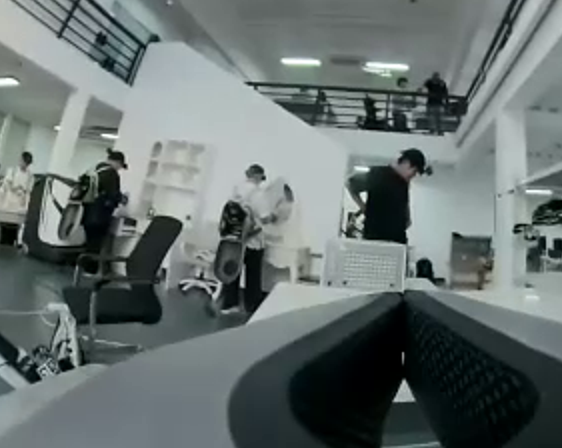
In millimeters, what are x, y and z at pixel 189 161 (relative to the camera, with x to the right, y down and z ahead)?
(-1314, -832, 4416)

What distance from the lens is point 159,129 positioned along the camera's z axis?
4.69 meters

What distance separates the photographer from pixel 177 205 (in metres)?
4.46

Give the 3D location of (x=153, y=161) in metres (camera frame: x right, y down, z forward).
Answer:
(-1.917, -0.841, 4.618)

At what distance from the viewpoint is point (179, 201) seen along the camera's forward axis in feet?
14.61

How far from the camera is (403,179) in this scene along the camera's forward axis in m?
2.20

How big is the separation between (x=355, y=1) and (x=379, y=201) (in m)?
5.63

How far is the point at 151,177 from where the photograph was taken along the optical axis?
4614 mm

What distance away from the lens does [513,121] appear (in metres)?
2.24

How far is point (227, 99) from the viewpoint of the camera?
4433mm

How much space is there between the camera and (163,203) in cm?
451.2

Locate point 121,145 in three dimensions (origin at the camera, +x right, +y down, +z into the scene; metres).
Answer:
(-2.615, -1.112, 4.899)

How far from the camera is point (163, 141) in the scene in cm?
458.1
